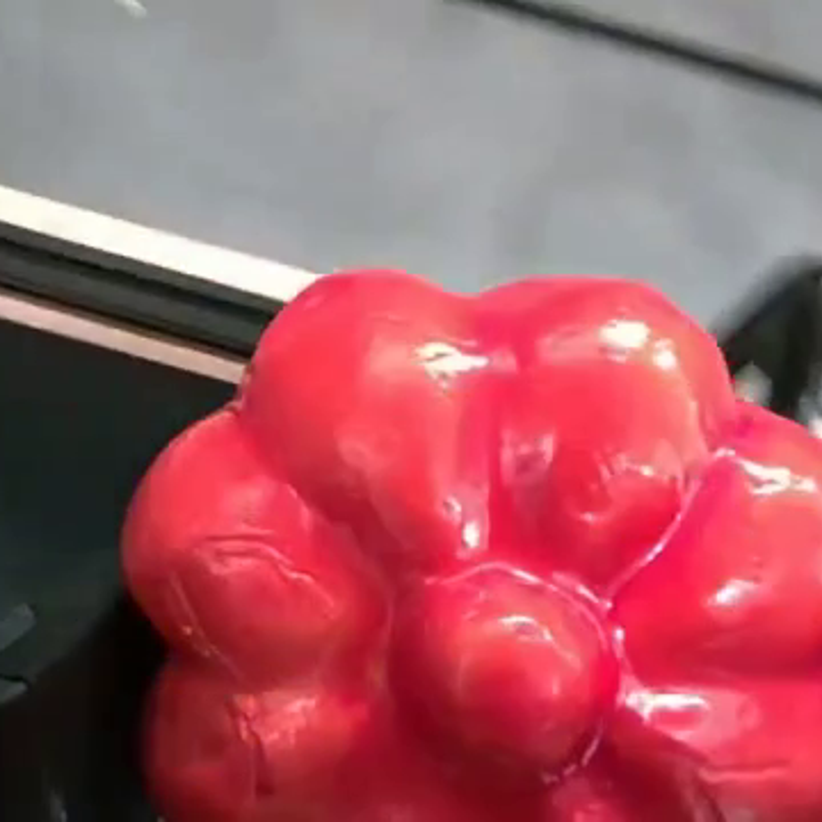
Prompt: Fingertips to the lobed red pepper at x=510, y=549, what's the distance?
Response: roughly 36 mm

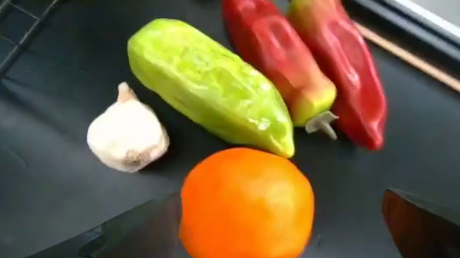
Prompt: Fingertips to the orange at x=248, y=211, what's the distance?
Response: roughly 29 mm

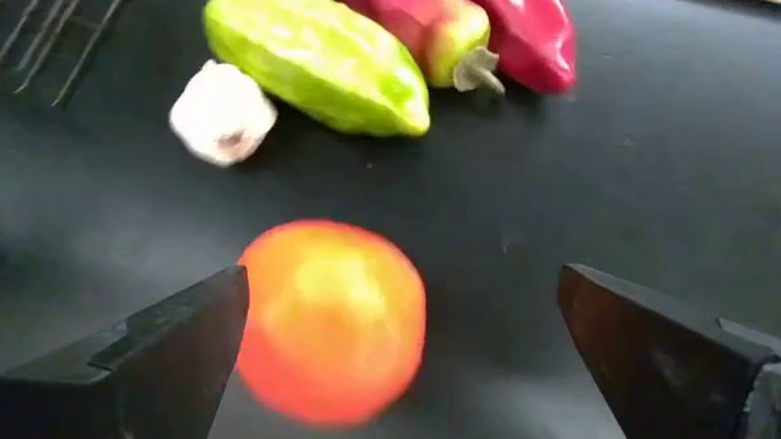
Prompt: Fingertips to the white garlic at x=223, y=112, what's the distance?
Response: roughly 125 mm

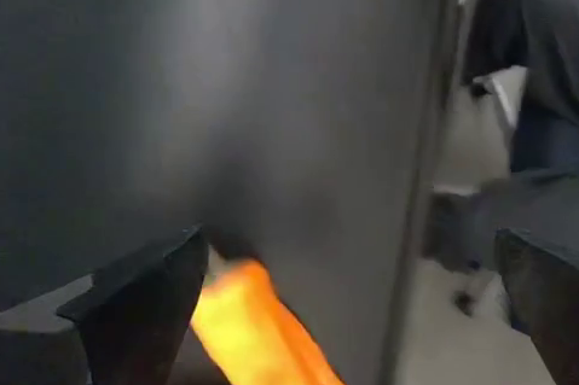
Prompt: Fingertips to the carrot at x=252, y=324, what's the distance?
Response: roughly 77 mm

